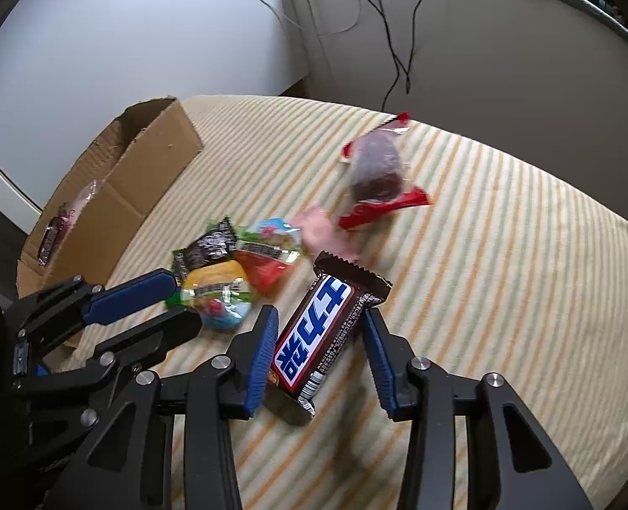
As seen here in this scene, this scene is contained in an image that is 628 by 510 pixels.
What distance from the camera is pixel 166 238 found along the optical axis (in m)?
0.186

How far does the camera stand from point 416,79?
15.46 inches

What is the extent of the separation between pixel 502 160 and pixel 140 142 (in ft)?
0.961

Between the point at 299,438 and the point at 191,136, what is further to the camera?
the point at 191,136

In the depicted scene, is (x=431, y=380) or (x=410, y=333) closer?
(x=431, y=380)

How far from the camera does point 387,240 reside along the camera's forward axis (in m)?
0.145

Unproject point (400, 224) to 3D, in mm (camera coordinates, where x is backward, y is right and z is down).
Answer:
(-147, 52, -18)

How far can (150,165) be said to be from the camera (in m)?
0.184

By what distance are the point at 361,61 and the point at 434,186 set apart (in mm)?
458

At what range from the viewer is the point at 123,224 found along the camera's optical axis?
0.181 meters

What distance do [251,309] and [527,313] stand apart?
0.523ft

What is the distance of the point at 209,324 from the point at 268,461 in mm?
82

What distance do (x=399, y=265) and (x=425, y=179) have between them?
0.067 meters

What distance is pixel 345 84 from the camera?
0.502 metres

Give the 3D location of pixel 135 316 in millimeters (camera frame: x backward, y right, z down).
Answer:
(-156, -133, 47)

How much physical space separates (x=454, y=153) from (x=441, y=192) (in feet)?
0.144

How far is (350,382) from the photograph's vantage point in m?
0.115

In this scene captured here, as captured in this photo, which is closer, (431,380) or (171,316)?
(431,380)

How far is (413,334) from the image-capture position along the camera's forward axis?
118 mm

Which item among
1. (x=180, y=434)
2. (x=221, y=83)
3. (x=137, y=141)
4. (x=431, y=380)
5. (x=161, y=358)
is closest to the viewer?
(x=431, y=380)

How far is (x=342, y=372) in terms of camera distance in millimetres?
118

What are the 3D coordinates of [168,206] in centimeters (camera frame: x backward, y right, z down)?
(-20.3, -13.1, -4.3)

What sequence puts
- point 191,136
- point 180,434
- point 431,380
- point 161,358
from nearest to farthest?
point 431,380, point 161,358, point 180,434, point 191,136
